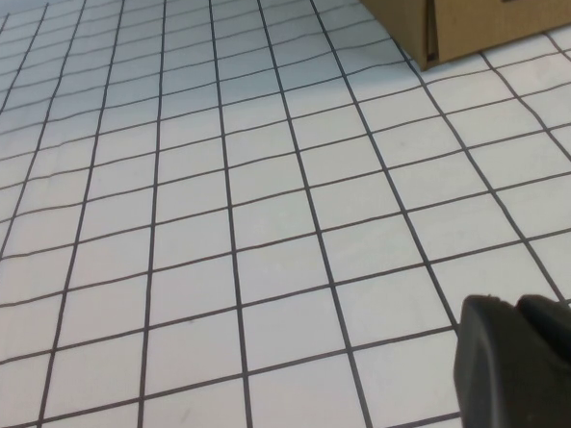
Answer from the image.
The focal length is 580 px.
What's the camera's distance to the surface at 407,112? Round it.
39 centimeters
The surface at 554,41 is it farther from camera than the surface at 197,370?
yes
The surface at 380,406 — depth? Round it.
24 centimeters
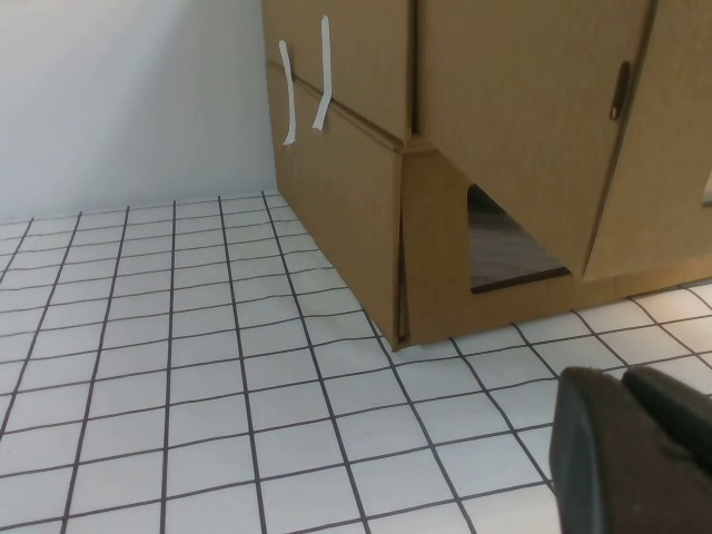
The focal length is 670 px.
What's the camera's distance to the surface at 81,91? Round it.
66 centimeters
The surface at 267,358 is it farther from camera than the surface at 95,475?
yes
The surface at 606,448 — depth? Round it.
9 centimeters
